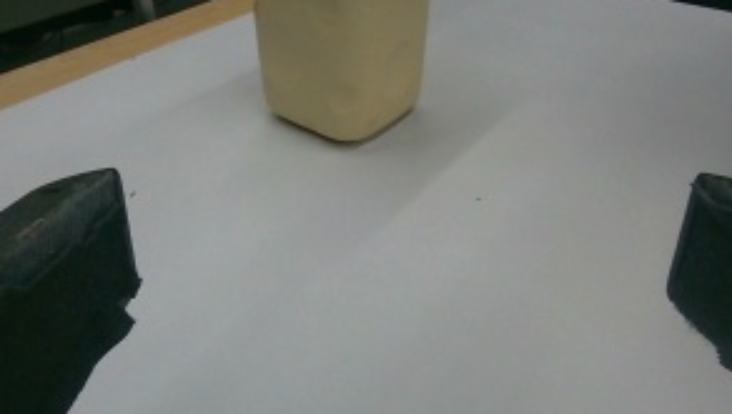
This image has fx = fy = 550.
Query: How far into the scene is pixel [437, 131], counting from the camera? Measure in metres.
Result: 0.345 meters
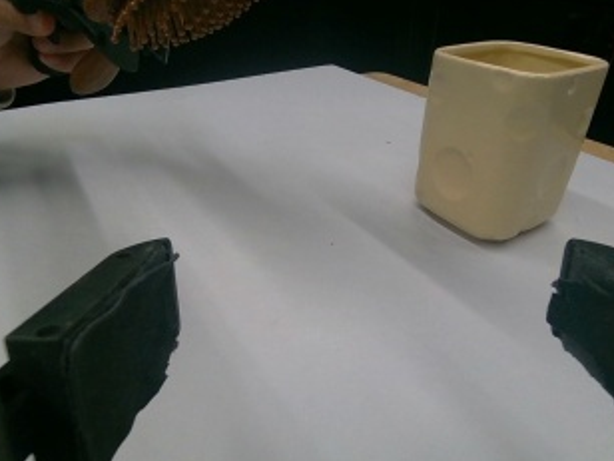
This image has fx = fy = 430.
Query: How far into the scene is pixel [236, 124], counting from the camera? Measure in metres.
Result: 0.468 meters
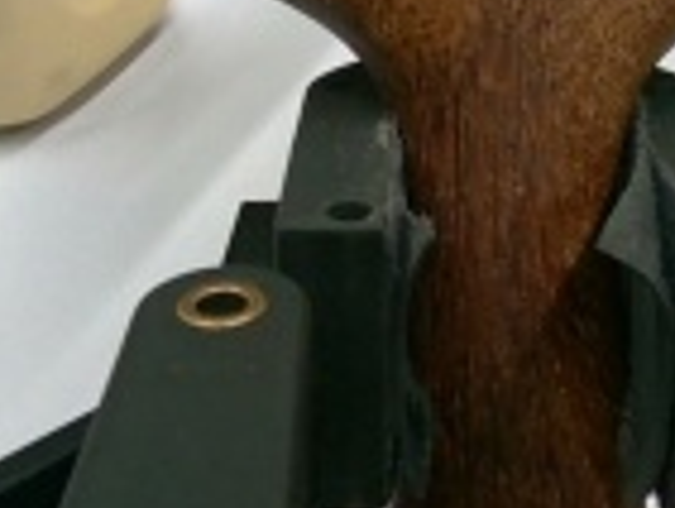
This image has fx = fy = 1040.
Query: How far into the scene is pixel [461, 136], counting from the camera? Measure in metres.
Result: 0.091 meters
